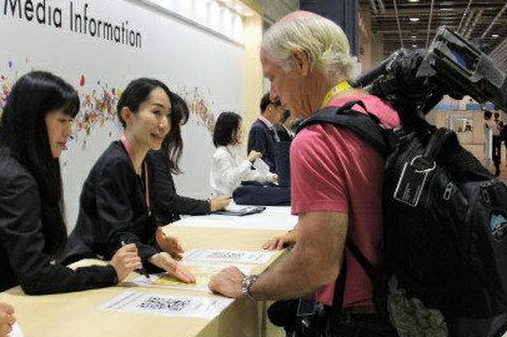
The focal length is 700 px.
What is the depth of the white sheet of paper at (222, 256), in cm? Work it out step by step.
Edge pixels: (183, 255), (271, 258)
Physical span: about 30.7 cm
Span in the image = sqrt((271 - 183)^2 + (258 - 255)^2) = 88 px
Distance = focal length * physical span / span in the image = 700 * 30.7 / 88 = 244.2 cm
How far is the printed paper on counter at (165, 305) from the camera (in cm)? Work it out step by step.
Edge pixels: (109, 300), (225, 308)
Physical span: about 29.5 cm
Span in the image = sqrt((225 - 109)^2 + (308 - 300)^2) = 116 px
Distance = focal length * physical span / span in the image = 700 * 29.5 / 116 = 178.0 cm
